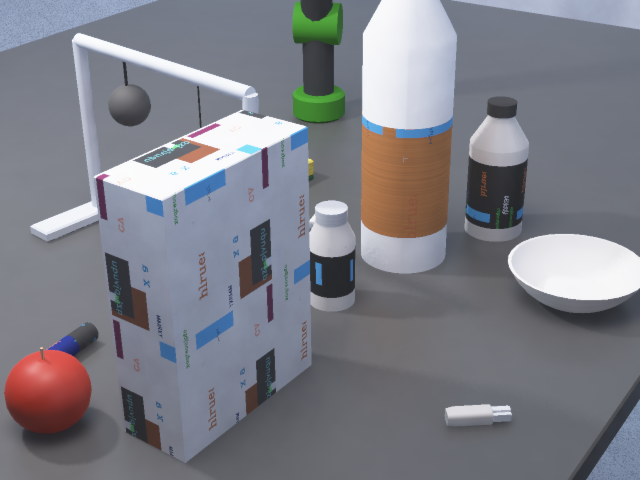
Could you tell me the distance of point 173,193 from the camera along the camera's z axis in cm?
69.4

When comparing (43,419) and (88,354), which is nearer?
(43,419)

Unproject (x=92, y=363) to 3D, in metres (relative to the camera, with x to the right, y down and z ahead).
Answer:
(-0.199, 0.108, 0.909)

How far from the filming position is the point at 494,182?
1073 mm

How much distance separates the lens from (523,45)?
1.72 metres

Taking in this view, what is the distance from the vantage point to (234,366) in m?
0.81

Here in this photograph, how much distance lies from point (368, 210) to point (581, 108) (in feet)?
1.80

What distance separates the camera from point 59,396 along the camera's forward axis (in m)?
0.79

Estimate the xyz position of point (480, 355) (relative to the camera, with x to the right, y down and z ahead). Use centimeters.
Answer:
(14.1, 10.2, 91.4)

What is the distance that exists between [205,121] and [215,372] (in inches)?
27.24

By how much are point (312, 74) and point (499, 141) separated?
0.41 m

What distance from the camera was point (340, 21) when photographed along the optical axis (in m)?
1.38

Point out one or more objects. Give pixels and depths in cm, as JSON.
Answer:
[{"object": "box", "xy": [207, 277], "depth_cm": 74.8}, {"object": "plug", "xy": [476, 415], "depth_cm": 82.0}]

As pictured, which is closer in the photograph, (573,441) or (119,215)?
(119,215)

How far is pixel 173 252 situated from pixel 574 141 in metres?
0.78

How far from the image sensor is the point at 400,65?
0.95 m

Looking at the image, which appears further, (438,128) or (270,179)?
(438,128)

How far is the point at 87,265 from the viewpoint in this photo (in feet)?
3.50
